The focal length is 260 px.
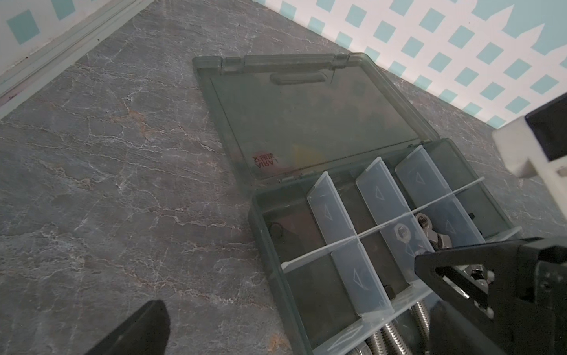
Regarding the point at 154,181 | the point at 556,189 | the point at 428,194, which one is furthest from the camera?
the point at 428,194

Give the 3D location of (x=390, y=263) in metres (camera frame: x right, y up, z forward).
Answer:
(0.121, -0.089, 0.294)

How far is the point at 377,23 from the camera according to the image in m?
0.465

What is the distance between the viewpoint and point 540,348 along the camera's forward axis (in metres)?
0.122

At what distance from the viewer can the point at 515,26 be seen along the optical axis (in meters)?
0.406

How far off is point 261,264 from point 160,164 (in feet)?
0.454

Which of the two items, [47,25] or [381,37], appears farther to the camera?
[381,37]

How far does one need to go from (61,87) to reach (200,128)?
14.3 cm

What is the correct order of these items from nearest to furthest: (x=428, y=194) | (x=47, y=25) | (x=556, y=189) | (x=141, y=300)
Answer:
(x=556, y=189), (x=141, y=300), (x=428, y=194), (x=47, y=25)

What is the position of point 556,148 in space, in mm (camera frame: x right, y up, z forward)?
(152, 15, 138)

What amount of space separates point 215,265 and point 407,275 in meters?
0.203

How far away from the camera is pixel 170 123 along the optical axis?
0.982 feet

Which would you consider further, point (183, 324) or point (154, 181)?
point (154, 181)

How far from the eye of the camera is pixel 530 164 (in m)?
0.149

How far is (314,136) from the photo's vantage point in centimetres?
35.0

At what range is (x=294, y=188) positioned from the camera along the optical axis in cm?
26.4

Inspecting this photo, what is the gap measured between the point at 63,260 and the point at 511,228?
1.495ft

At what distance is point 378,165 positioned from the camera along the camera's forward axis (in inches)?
11.18

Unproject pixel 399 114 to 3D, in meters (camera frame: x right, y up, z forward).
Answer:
(0.189, 0.096, 0.415)

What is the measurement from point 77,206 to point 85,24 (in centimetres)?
29.8

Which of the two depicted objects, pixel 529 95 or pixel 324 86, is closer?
pixel 324 86

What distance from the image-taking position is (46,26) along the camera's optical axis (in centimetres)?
34.7

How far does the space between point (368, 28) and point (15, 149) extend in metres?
0.518
